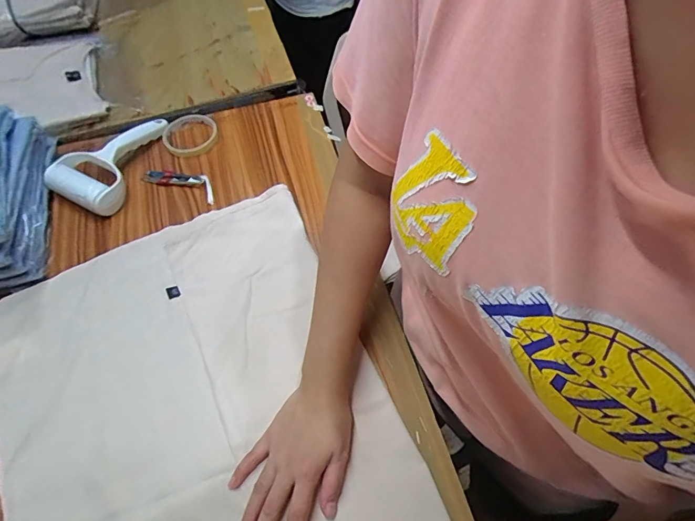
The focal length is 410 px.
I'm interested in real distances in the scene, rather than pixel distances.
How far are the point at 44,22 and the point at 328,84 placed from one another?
582mm

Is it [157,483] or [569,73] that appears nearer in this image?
[569,73]

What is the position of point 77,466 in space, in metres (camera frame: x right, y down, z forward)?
(-0.277, 0.211, 0.424)

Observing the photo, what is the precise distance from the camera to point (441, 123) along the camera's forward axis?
21.6cm

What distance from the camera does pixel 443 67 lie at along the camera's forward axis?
0.688ft

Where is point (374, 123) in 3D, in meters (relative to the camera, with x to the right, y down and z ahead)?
(0.021, -0.106, 0.320)

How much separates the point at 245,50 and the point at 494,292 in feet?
2.519

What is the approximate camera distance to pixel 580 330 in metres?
0.172

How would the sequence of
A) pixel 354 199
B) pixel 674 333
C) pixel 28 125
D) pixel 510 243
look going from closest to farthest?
pixel 674 333 < pixel 510 243 < pixel 354 199 < pixel 28 125

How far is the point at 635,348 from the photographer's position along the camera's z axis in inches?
6.33

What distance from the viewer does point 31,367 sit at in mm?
473

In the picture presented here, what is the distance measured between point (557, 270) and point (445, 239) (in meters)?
0.061

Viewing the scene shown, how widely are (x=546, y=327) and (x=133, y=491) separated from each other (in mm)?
427

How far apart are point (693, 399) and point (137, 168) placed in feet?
2.306

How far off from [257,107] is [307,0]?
61.8 cm

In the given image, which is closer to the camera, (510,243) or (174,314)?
(510,243)

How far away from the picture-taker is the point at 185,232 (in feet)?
1.888

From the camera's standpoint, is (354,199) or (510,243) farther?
(354,199)

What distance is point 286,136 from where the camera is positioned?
0.678 m

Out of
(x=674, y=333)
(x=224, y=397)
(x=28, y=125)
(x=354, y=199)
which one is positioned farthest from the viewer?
(x=28, y=125)

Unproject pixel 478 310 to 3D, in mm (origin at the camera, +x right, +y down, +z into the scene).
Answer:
(71, 27, 223)

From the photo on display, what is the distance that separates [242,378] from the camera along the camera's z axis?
46.1 cm

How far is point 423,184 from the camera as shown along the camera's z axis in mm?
229
